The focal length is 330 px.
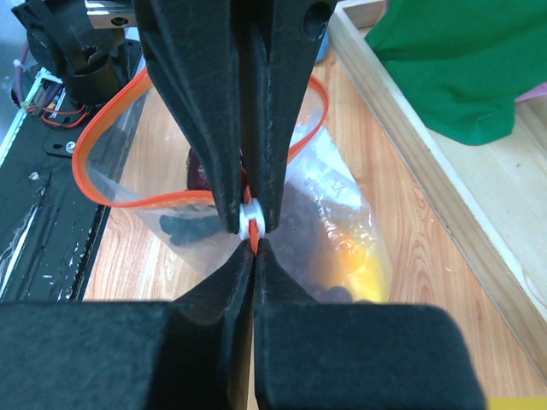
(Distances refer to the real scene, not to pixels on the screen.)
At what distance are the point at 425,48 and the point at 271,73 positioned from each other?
0.441 meters

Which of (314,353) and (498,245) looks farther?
(498,245)

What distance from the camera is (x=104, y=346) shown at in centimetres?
3.1

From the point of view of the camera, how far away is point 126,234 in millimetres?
369

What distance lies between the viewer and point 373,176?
445mm

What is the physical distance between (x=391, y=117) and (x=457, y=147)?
117 mm

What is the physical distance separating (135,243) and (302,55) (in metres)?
0.328

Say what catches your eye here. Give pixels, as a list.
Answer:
- red-orange zipper [163,202]

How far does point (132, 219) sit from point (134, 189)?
1.54 inches

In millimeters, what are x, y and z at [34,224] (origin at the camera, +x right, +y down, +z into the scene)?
(-257, 23, 358)

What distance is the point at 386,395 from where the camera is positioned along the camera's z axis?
2.8cm

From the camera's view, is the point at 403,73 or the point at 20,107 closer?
the point at 20,107

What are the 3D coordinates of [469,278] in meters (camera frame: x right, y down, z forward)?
(0.244, 0.093, 0.404)

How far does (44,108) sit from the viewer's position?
41.4 cm

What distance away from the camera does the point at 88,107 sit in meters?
0.408

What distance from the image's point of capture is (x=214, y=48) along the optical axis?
0.081 metres

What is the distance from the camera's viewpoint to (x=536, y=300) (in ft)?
1.143

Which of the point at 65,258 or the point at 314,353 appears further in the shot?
the point at 65,258
